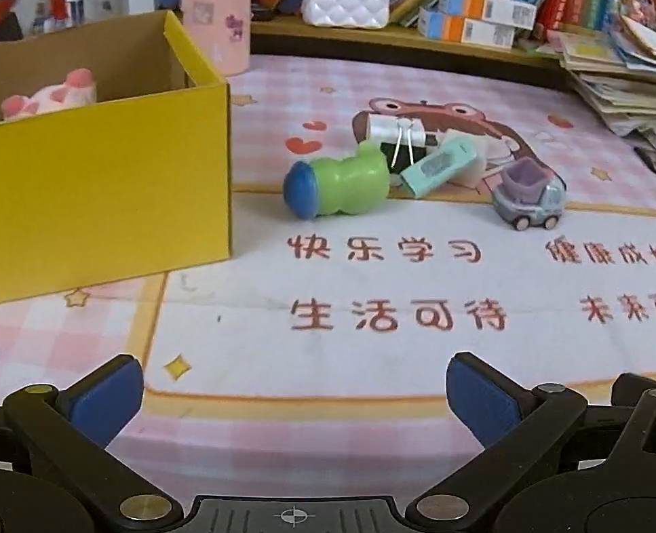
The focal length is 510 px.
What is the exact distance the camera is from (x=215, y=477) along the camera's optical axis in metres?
0.22

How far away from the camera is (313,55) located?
700mm

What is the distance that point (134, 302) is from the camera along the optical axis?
0.917 feet

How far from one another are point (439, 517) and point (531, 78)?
0.80 metres

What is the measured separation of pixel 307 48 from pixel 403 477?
25.10 inches

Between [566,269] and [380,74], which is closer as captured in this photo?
[566,269]

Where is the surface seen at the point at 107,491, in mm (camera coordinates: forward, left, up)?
(62, 31, -33)

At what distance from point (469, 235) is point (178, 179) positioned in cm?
21.5

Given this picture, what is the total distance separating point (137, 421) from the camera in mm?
221

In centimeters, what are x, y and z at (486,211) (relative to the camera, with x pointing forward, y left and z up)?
(39.7, -12.9, 4.4)

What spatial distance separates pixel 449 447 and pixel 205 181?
0.626 ft

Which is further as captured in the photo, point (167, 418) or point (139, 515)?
point (167, 418)

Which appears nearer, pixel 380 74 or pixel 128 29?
pixel 128 29

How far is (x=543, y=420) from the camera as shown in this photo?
86 mm

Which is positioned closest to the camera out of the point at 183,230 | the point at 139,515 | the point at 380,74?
the point at 139,515

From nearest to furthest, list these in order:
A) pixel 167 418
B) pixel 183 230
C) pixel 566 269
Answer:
pixel 167 418 → pixel 183 230 → pixel 566 269

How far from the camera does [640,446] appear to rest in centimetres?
7.1

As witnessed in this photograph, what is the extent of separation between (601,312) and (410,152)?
209 millimetres

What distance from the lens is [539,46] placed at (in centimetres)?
69.9

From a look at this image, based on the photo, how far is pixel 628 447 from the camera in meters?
0.07

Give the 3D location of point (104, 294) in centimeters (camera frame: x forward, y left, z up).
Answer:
(28.2, 13.2, -1.8)

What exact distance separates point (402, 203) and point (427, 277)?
0.09 meters

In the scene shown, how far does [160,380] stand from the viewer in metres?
0.24
